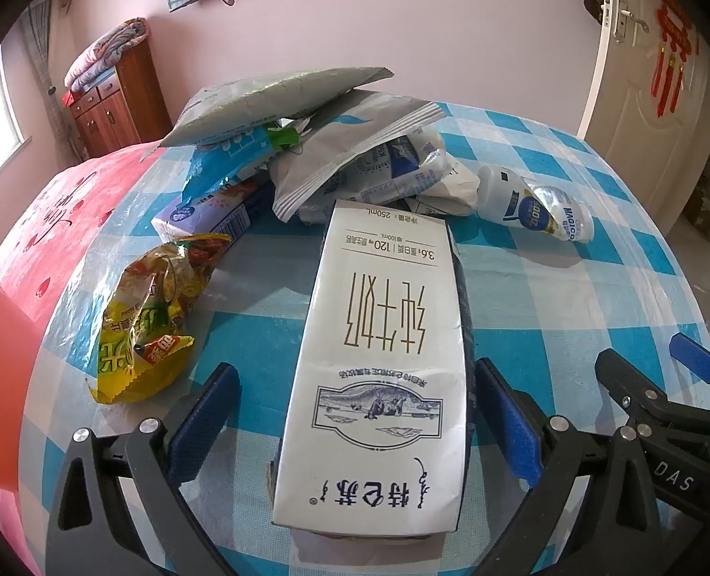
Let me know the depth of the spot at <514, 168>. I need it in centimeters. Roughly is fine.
Estimated at 21 cm.
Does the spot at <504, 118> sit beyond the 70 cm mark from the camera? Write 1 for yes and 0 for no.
0
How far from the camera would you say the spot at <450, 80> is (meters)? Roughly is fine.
Maybe 0.99 m.
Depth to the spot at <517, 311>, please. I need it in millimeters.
Approximately 127 mm.
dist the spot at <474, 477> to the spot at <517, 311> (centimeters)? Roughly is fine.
Roughly 8 cm.
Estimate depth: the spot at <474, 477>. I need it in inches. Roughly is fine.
Maybe 3 in.
